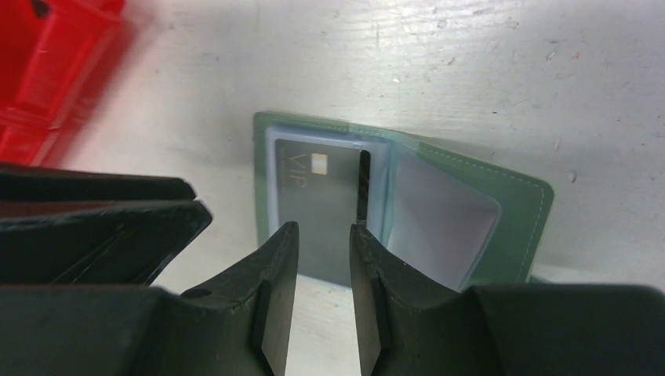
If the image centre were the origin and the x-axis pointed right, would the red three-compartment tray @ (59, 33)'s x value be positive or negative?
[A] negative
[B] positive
A
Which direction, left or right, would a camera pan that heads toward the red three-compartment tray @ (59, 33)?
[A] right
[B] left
B
